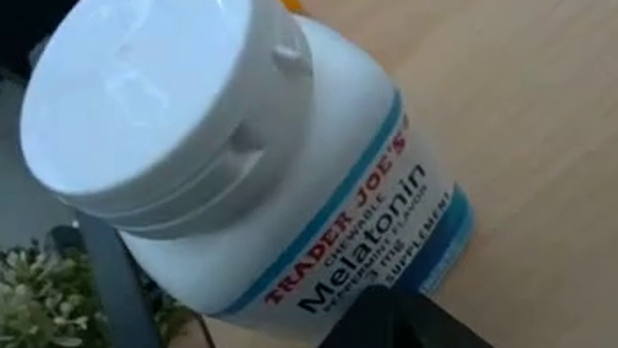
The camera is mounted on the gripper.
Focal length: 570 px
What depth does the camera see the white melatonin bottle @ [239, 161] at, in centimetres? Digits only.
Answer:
7.0
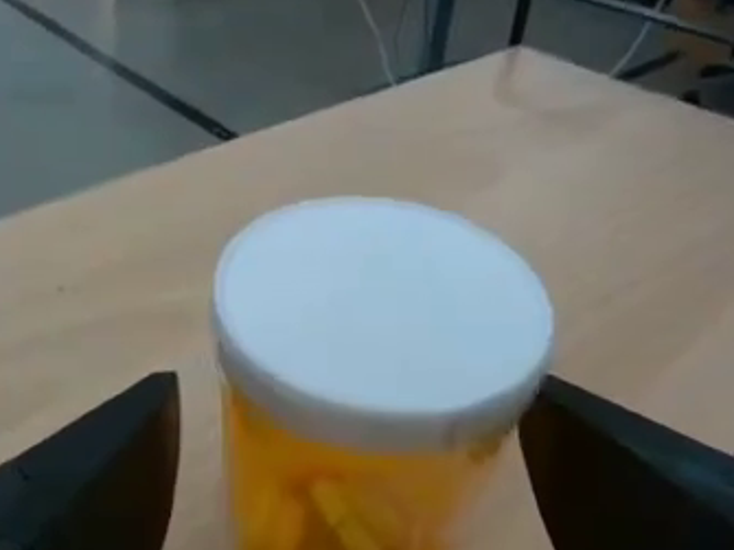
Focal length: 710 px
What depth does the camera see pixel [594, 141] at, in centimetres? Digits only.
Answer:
29.5
